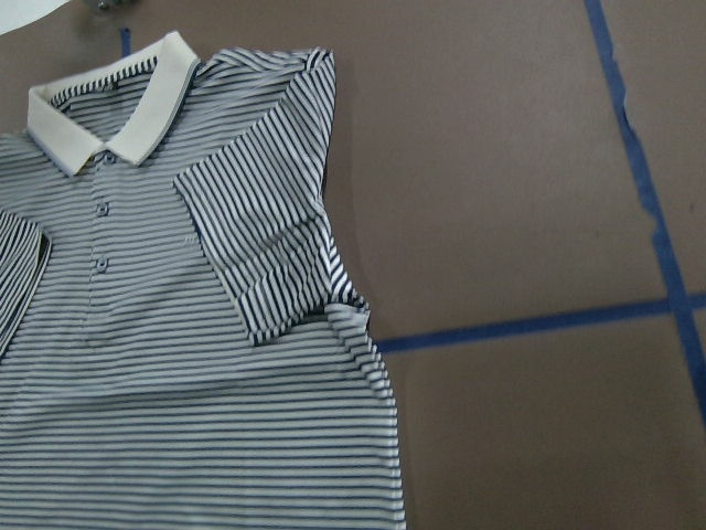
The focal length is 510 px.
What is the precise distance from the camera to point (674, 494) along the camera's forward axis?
0.911 feet

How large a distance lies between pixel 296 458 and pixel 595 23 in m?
0.363

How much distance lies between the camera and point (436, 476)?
31.8 cm

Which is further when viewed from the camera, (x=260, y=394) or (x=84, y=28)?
(x=84, y=28)

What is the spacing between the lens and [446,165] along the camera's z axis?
0.364 metres

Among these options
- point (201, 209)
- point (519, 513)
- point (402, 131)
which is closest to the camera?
point (519, 513)

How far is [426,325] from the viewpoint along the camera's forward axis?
34.2cm

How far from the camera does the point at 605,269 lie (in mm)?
316

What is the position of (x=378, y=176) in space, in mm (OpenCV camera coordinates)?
(18, -65, 378)

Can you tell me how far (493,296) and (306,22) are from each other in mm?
282

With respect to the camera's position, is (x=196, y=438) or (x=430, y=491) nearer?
(x=430, y=491)

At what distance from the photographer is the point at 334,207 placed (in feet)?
1.258

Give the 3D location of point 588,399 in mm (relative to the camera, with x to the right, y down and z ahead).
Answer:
(138, 80, 302)

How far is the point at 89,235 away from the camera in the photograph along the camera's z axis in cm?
44.4

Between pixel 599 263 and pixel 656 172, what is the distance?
0.224 feet

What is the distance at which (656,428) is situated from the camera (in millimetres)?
287

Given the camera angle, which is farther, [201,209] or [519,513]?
[201,209]

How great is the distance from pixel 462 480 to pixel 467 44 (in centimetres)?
30.6

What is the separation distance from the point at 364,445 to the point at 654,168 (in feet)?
0.838

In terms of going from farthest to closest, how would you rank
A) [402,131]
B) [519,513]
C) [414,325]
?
[402,131]
[414,325]
[519,513]

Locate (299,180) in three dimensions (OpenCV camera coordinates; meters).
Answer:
(-0.042, -0.063, 0.389)

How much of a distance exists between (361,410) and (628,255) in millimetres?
195

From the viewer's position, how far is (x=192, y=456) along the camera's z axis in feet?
1.191
